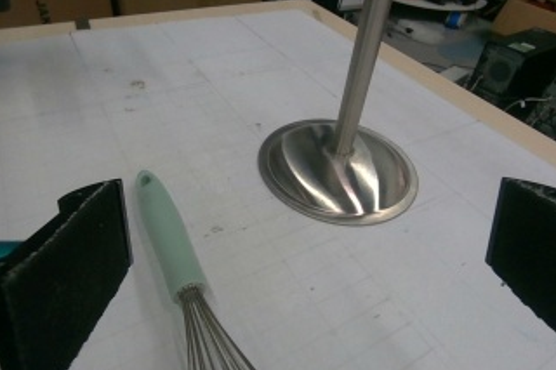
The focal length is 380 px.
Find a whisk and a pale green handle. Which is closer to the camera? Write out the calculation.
Whisk: pixel (219, 365), depth: about 21.0 cm
Pale green handle: pixel (158, 211), depth: about 26.4 cm
Comparison: 21.0 < 26.4
Answer: whisk
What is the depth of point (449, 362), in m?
0.220
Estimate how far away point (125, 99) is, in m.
0.411
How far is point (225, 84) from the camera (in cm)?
45.3
